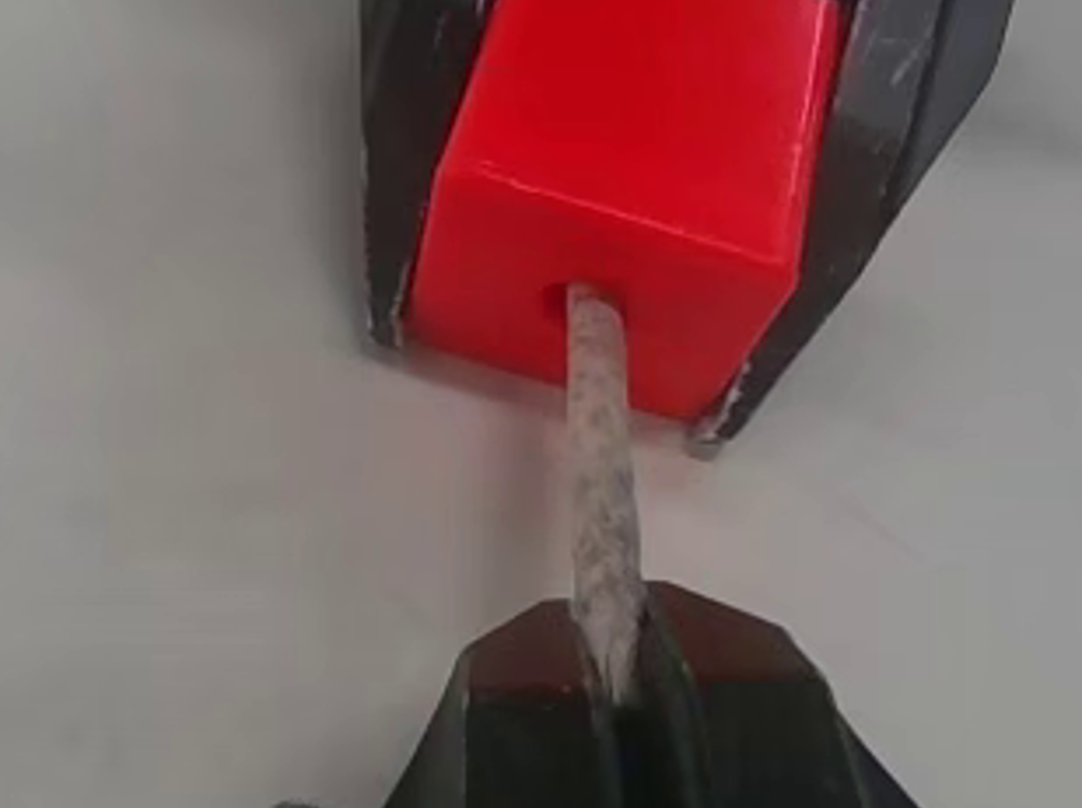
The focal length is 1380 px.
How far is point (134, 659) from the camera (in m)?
0.112
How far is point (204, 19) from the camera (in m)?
0.146
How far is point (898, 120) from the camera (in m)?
0.117
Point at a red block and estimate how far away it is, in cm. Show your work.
Position in the image: (639, 127)
Edges: (458, 117), (803, 223)
Size in pixels = √((803 - 458)² + (223 - 117)²) = 361 px
Real size ≈ 2.9 cm
Depth = focal length · real size / size in pixels = 1380 · 2.9 / 361 = 11.1 cm
